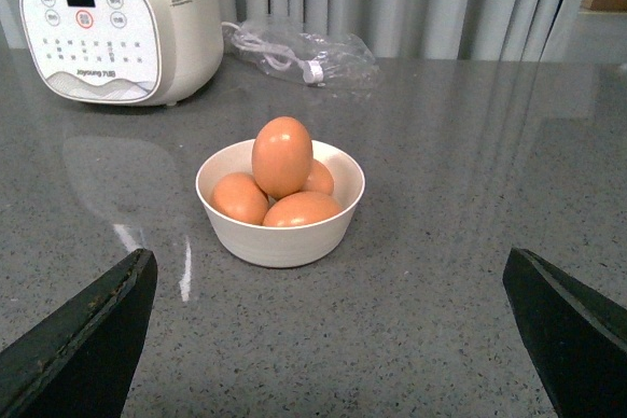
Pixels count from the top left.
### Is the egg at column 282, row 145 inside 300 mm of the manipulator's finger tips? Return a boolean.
True

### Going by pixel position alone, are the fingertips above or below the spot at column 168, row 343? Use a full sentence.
The fingertips appear above the spot at column 168, row 343 in the image.

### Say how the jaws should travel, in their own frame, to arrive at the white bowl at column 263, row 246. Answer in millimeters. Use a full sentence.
The fingertips will meet the white bowl at column 263, row 246 after a gripper-frame move of 24 mm to the left, 110 mm down and 133 mm forward.

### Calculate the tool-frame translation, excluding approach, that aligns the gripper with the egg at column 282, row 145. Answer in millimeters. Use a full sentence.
The sideways and vertical offset from the gripper's axis to the egg at column 282, row 145 is 12 mm to the left and 62 mm down.

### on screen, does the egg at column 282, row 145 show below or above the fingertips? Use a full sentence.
In the photo, the egg at column 282, row 145 is above the fingertips.

